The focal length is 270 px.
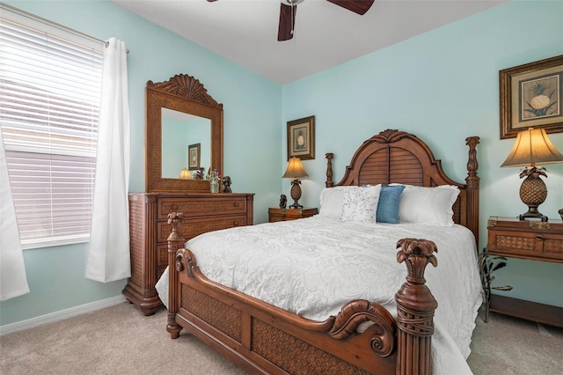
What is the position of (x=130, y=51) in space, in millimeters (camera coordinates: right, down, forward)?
(-1477, -1330, 2613)

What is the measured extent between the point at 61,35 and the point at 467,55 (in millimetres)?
3702

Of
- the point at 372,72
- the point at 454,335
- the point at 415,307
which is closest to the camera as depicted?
the point at 415,307

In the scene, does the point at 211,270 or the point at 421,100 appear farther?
the point at 421,100

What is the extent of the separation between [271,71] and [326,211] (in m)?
2.25

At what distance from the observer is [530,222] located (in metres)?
1.98

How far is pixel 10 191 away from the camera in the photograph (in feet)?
6.15

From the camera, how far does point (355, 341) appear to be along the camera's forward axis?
97 cm

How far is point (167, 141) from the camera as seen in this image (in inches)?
113

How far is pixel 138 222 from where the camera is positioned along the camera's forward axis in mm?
2389

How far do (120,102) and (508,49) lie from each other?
3.59m

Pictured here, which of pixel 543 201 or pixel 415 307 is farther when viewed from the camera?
pixel 543 201

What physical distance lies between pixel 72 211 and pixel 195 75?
76.3 inches

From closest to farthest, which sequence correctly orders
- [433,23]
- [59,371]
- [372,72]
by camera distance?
[59,371], [433,23], [372,72]

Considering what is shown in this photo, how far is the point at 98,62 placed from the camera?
2412 mm

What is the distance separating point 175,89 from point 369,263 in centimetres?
276

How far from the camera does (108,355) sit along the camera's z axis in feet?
5.54

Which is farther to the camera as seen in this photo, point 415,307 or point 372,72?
point 372,72

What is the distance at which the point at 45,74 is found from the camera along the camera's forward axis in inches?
84.9

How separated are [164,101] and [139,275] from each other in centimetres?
177

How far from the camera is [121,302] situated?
2.52m

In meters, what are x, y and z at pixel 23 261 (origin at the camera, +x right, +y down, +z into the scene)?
(-1.84, 0.53, 1.90)

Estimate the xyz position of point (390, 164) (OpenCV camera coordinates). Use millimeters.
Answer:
(1250, -268, 3072)
